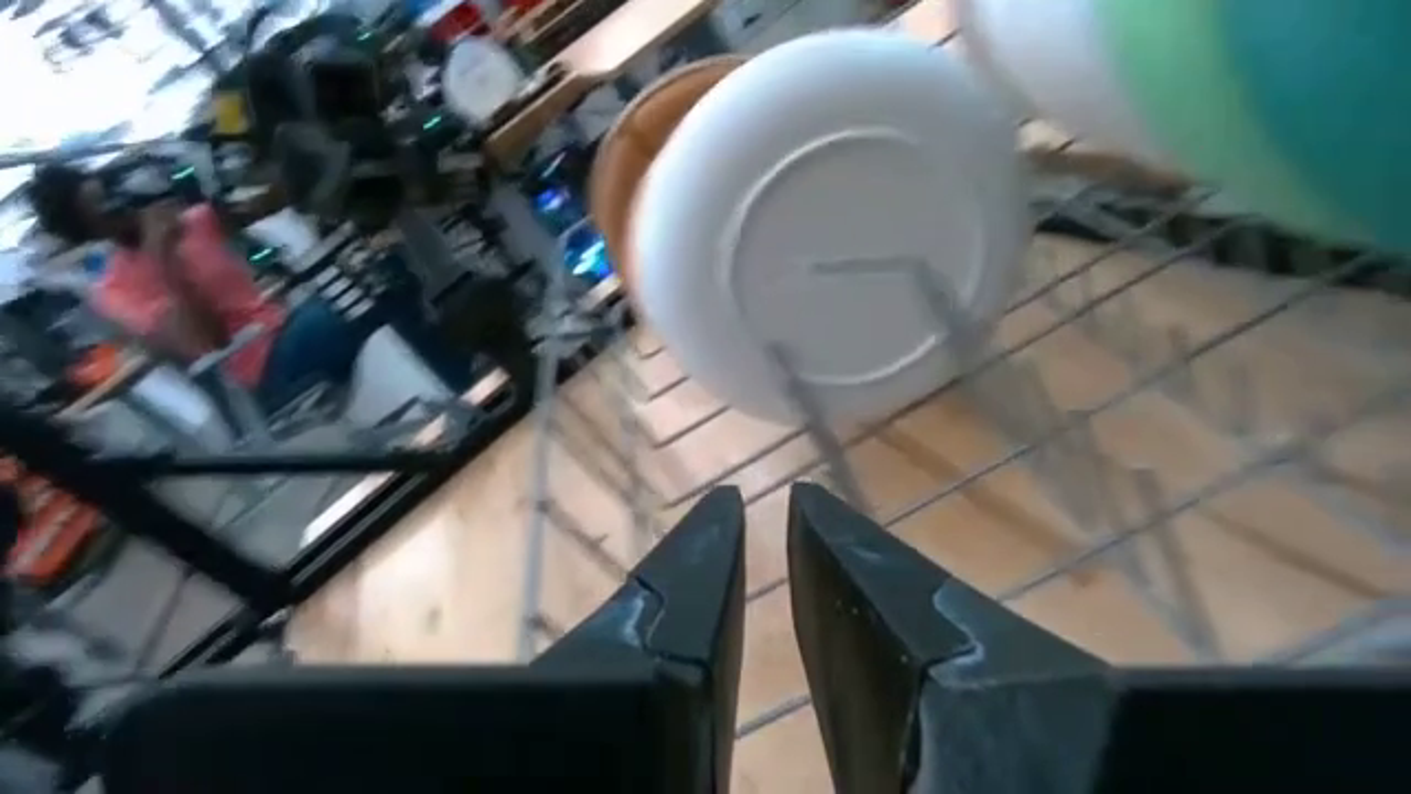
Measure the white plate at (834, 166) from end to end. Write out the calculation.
Physical size ≈ 18.9 cm
Edges: (708, 390), (959, 62)
Size in pixels = √((959 - 708)² + (390 - 62)²) = 413 px
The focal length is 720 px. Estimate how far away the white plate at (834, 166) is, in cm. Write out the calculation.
Distance from the camera = focal length × physical size / size in pixels = 720 × 18.9 / 413 = 32.9 cm
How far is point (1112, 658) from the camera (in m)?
0.274
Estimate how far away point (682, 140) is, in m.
0.317
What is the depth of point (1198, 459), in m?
0.308
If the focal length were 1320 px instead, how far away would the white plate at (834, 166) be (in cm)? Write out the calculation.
Distance from the camera = focal length × physical size / size in pixels = 1320 × 18.9 / 413 = 60.4 cm
